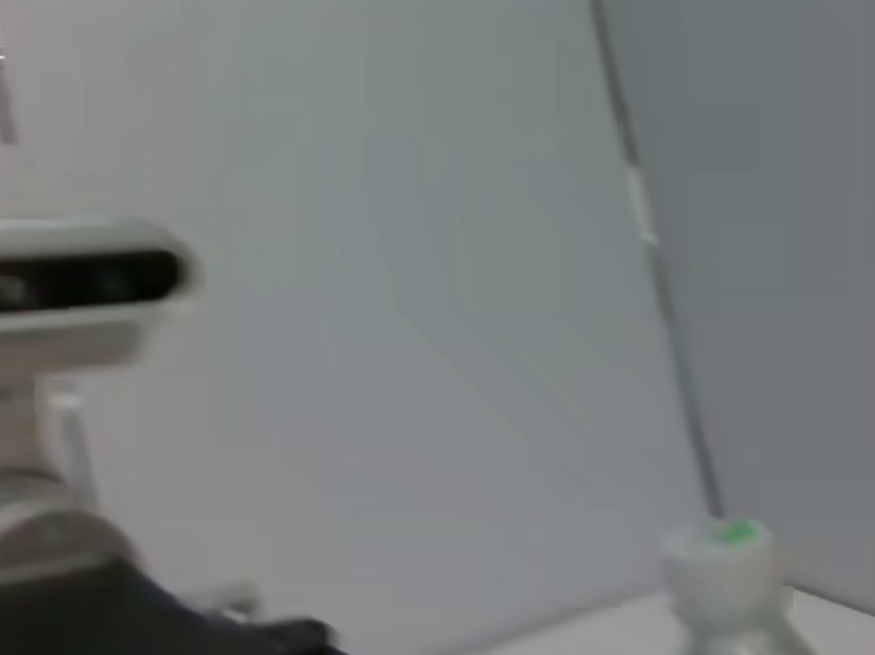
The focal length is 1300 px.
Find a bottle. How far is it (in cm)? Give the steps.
Pixel: (725, 567)
Opposite edges: (676, 611), (784, 580)
Span in pixels = sqrt((784 - 676)**2 + (611 - 580)**2) = 112 px
Actual span ~ 3.1 cm
Depth = focal length * actual span / span in pixels = 1300 * 3.1 / 112 = 36.0 cm
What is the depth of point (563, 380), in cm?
88.7
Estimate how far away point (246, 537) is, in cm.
80.7
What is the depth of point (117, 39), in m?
0.81
